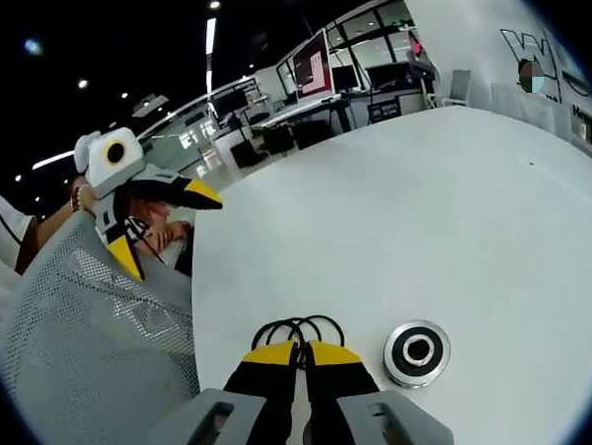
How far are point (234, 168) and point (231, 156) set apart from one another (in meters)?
0.206

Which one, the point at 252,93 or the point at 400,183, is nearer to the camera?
the point at 400,183

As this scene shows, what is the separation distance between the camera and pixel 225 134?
307.0 cm

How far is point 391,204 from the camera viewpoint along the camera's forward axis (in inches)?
9.26

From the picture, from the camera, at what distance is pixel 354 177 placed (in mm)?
320

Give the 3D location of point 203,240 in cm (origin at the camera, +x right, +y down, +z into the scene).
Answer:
(-15.0, 2.8, 31.9)

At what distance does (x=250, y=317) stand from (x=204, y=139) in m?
4.717

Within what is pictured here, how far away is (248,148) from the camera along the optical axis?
310.1 centimetres

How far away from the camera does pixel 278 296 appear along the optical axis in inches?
7.17

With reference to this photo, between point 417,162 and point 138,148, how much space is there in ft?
1.318

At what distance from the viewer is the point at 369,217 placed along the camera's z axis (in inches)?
9.05

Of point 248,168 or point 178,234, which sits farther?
point 248,168

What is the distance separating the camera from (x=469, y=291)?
0.116 metres

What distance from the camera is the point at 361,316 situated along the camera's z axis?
14.1 cm

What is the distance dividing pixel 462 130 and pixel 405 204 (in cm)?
40.5

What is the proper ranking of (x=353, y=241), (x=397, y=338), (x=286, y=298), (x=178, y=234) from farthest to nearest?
(x=178, y=234), (x=353, y=241), (x=286, y=298), (x=397, y=338)

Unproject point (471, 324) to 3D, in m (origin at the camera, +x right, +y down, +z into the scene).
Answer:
(0.124, 0.070, 0.097)

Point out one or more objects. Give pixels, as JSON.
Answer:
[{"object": "thin black rubber ring", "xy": [302, 329]}]
